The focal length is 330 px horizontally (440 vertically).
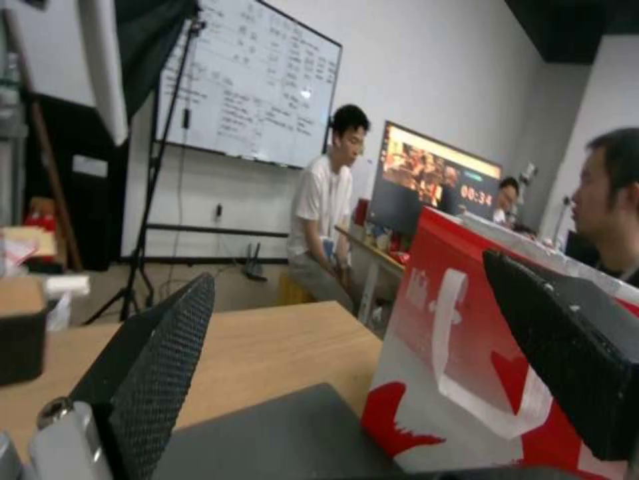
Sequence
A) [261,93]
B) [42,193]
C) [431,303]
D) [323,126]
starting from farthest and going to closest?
[323,126] > [261,93] > [42,193] > [431,303]

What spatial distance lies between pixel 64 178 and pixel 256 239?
1458 mm

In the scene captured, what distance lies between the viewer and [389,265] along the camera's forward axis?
1.45 metres

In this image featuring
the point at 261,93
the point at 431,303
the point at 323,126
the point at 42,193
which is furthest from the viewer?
the point at 323,126

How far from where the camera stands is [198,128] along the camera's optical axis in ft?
7.41

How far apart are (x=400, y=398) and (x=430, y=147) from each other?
1175mm

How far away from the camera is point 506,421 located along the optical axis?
0.36 metres

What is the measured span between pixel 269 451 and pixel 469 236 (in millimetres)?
342

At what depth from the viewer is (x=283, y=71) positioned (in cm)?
251.1

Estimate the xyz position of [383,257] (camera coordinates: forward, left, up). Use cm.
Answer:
(147.9, -29.5, -5.1)

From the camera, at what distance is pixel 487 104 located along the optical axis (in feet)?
14.56

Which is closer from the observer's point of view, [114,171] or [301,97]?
[114,171]

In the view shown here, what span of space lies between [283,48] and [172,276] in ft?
5.13

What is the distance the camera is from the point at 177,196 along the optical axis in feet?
8.23

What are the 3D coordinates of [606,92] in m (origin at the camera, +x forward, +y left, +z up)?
(4.100, -3.671, 1.441)

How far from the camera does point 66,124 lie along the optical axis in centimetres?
195.6

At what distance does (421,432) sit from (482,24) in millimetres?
4503

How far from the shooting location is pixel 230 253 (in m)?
2.90

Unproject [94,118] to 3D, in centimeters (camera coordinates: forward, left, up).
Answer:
(202.0, 141.9, 58.8)

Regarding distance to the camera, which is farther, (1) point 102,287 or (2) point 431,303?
(1) point 102,287

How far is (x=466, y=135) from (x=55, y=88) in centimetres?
434.4

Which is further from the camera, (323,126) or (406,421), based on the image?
(323,126)

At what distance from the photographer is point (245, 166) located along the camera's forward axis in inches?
107.79
